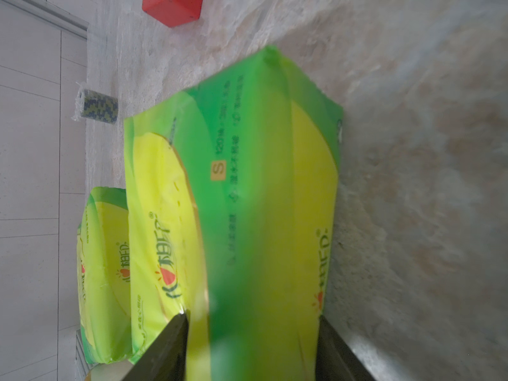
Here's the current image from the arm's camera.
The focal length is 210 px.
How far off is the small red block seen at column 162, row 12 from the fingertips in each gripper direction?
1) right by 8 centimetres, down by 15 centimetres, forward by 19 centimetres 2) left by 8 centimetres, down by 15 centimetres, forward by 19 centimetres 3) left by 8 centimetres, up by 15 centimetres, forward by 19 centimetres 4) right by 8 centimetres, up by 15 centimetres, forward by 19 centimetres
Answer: 3
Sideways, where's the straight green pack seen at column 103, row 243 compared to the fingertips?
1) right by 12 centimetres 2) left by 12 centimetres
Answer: 2
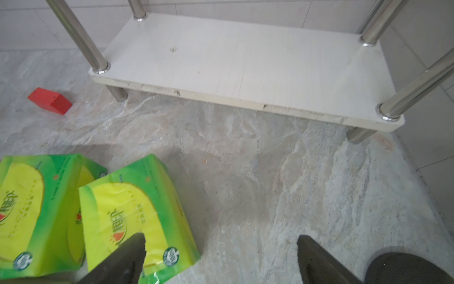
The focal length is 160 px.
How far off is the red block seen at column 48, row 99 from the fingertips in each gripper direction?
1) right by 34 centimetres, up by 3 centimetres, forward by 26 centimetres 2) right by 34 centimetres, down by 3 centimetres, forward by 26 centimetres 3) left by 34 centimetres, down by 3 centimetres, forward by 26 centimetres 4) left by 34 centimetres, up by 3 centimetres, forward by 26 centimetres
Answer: 4
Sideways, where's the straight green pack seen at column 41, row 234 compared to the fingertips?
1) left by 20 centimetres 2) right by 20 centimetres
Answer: 1
